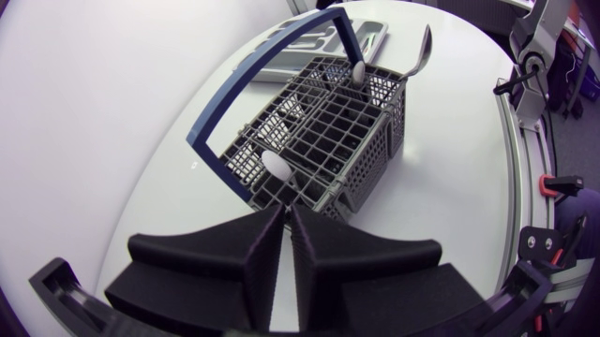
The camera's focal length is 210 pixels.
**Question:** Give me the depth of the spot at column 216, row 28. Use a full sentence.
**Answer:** From the viewpoint of this photo, the spot at column 216, row 28 is 72.8 cm away.

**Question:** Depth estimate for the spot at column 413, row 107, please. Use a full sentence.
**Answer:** Measured from the camera, the spot at column 413, row 107 is 32.4 cm away.

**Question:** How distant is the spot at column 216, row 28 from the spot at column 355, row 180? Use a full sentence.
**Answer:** Measured point to point, the spot at column 355, row 180 and the spot at column 216, row 28 are 83.7 cm apart.

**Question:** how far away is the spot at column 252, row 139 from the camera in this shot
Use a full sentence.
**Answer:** The distance from the camera to the spot at column 252, row 139 is 24.5 cm.

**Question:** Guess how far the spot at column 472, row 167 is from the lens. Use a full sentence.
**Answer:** The spot at column 472, row 167 is at a depth of 22.8 cm.

